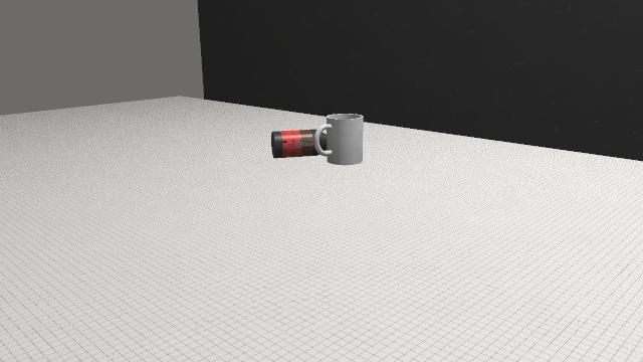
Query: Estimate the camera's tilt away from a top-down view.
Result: 74 degrees
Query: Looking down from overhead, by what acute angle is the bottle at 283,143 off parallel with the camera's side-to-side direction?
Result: 13 degrees
